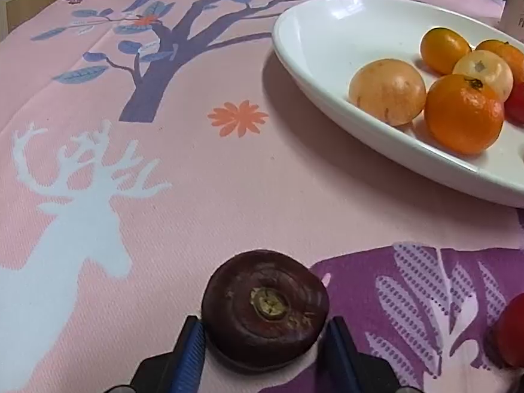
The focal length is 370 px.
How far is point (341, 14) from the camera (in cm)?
25.6
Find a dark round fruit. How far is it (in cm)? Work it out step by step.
Location: (264, 306)
Edge pixels: (213, 343), (313, 274)
Size in pixels = √((313 - 213)² + (343 - 274)²) = 121 px
Real size ≈ 4.0 cm
Distance from the camera = focal length · real size / size in pixels = 370 · 4.0 / 121 = 12.2 cm
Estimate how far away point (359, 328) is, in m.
0.131
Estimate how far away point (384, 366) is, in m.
0.090
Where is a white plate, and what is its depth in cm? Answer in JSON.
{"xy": [323, 39], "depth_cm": 23.6}
